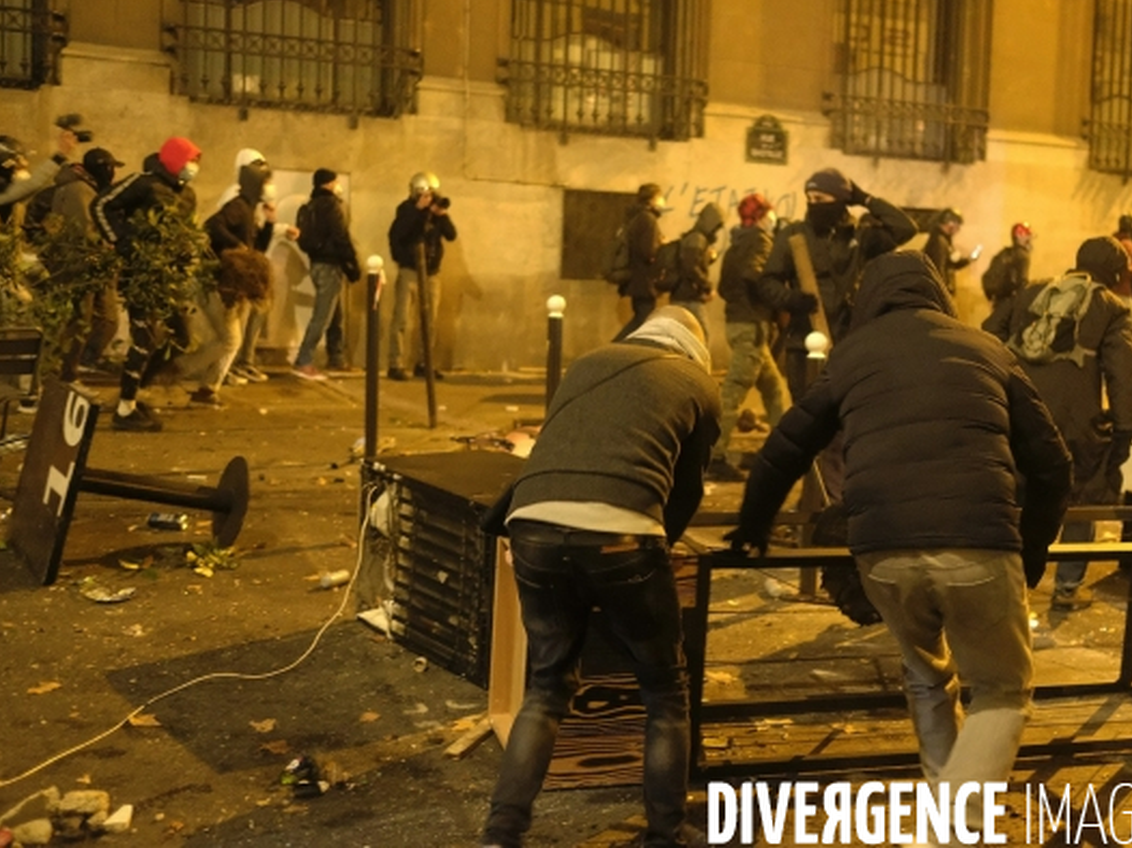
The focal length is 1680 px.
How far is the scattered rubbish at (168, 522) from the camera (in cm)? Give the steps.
Endpoints: (147, 521), (189, 523)
True size ≈ 22.3 cm
Size in pixels = √((189 - 147)² + (523 - 521)²) = 42 px
Distance from the camera = focal length × true size / size in pixels = 1680 × 22.3 / 42 = 892.0 cm
